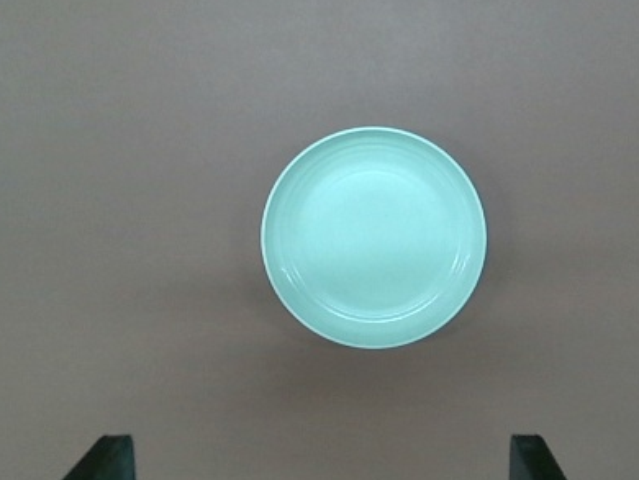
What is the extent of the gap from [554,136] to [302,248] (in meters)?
0.25

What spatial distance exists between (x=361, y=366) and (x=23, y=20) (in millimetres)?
436

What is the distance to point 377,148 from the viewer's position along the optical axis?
1.838 ft

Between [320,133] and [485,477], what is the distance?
0.36m

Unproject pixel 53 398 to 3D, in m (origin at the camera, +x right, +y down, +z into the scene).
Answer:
(-0.254, 0.152, 0.633)

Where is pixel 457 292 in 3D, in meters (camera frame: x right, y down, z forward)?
(0.123, 0.046, 0.561)

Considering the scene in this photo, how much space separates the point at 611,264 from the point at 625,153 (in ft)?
0.34

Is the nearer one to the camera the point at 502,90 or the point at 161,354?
the point at 502,90

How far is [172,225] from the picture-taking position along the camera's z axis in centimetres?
59.3

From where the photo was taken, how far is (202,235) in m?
0.59

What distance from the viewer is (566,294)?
1.887 feet

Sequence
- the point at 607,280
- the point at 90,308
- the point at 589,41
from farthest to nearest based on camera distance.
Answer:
the point at 90,308, the point at 607,280, the point at 589,41

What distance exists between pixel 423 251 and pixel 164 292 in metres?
0.24

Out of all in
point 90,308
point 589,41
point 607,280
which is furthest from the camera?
point 90,308

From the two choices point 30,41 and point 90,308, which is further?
point 90,308

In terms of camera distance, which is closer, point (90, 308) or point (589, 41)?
point (589, 41)

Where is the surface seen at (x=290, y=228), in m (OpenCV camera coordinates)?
(-0.025, -0.011, 0.578)

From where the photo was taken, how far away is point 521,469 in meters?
0.14

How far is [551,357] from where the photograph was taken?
58.7cm

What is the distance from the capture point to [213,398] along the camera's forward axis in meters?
0.62

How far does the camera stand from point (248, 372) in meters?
0.61

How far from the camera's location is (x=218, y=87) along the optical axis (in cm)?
56.7

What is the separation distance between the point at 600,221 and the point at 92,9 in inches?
19.41
